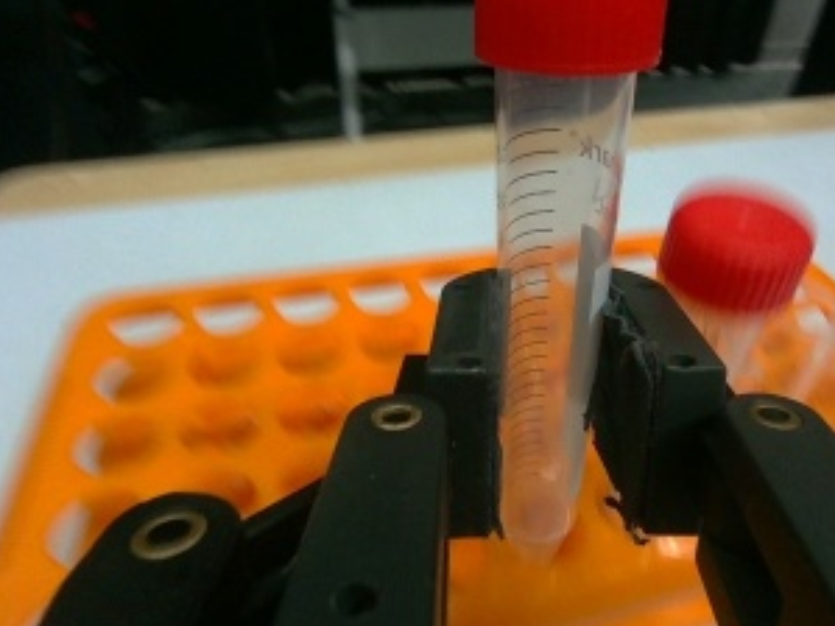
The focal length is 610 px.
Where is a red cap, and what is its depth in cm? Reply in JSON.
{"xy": [568, 18], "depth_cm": 5.5}
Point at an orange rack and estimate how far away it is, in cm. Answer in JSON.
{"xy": [213, 378], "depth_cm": 16.5}
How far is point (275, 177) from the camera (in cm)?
38.3
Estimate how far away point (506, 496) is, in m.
0.094
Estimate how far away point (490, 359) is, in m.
0.079
